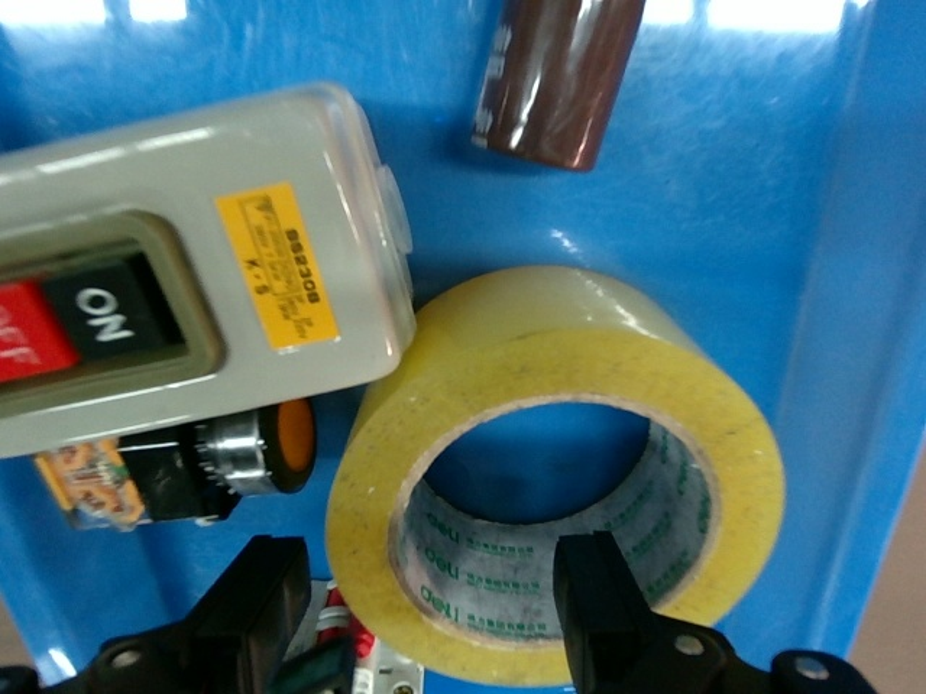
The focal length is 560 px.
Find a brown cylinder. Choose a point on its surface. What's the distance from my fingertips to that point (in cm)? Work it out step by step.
Where the fingertips would meet: pixel (432, 565), depth ≈ 16.4 cm
Brown cylinder: pixel (556, 81), depth ≈ 11.4 cm
Ahead = object depth - fingertip depth = 11.4 - 16.4 = -5.0 cm
Right of the fingertips ≈ 2.9 cm
Down from the fingertips ≈ -11.8 cm
Straight-line distance = √(ahead² + right² + down²) = √((-5.0)² + 2.9² + (-11.8)²) = 13.1 cm
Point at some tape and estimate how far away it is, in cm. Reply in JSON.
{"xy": [580, 375], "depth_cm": 11.8}
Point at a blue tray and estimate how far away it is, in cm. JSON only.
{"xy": [868, 288], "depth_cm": 14.6}
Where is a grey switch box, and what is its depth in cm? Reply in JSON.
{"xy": [188, 273], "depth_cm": 10.2}
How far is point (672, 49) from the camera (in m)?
0.134
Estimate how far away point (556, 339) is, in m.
0.114
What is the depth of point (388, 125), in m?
0.140
